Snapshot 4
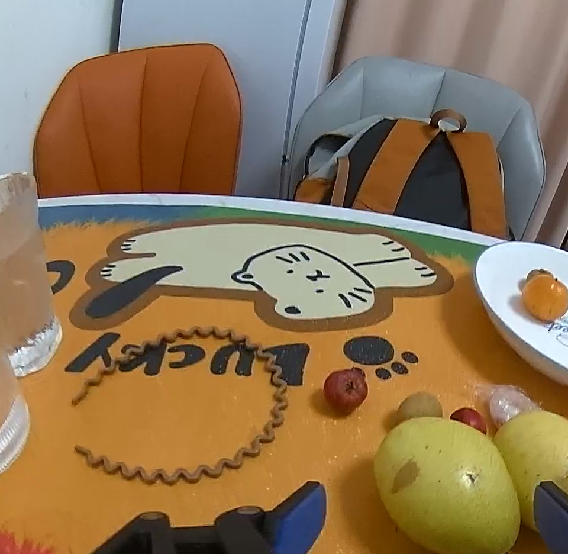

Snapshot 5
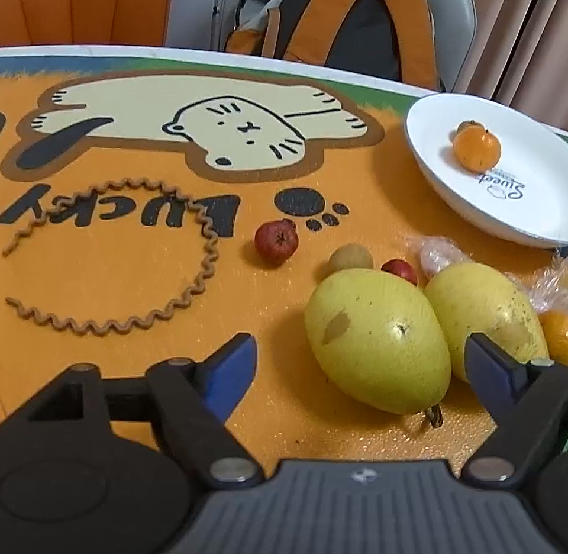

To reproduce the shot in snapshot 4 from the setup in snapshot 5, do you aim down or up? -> up
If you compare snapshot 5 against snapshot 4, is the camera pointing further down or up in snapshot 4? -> up
